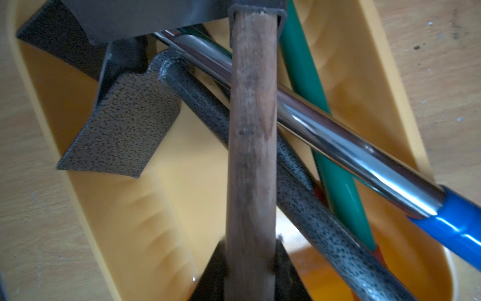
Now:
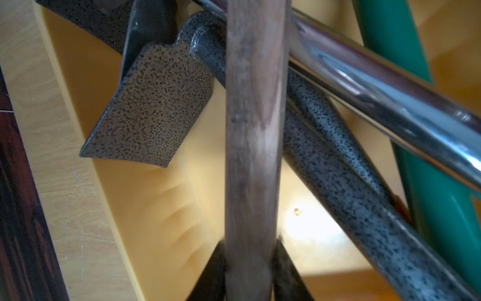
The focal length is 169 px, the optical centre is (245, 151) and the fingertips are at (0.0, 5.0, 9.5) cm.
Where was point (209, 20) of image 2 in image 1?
[175, 55]
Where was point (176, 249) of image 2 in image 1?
[149, 254]
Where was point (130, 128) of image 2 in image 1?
[105, 142]
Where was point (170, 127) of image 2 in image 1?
[142, 141]
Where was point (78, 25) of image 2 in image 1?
[53, 54]
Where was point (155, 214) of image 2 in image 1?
[129, 222]
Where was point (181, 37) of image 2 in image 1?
[151, 68]
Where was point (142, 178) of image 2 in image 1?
[114, 188]
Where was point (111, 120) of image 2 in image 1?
[88, 136]
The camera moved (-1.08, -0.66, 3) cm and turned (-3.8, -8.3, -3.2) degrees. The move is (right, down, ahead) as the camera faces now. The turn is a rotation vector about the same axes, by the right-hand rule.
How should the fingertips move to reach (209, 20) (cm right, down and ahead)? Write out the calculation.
In image 1: (175, 55)
Lens distortion: small
Without the rotation = (175, 55) rotated by (3.8, 8.3, 3.2) degrees = (206, 41)
Disparity in y = 41 - 20 = 21 px
Pixels from centre = 41 - 151 = -110 px
Depth = (focal length × move down - pixels from centre × move ahead) / disparity = (169 × (-0.66) - (-110) × 3) / 21 = (-111.54 - (-330)) / 21 = 218.46 / 21 = 10.4 cm
Right of the camera ≈ -2.2 cm
Down from the camera ≈ -7.6 cm
From the fingertips = (right, down, depth) - fingertips = (-2.2, -7.6, 10.4) - (0.0, 5.0, 9.5) = (-2.2, -12.6, 0.9) cm
Between the fingers? no
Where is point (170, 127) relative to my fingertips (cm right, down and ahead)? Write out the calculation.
In image 1: (142, 141)
Lens distortion: small
Without the rotation = (142, 141) rotated by (3.8, 8.3, 3.2) degrees = (173, 126)
Disparity in x = 173 - 170 = 3 px, too small to triangulate
Depth by eye ≈ 14.4 cm
Right of the camera ≈ -6.5 cm
Down from the camera ≈ -1.9 cm
From the fingertips = (right, down, depth) - fingertips = (-6.5, -1.9, 14.4) - (0.0, 5.0, 9.5) = (-6.5, -6.9, 4.9) cm
Between the fingers? no
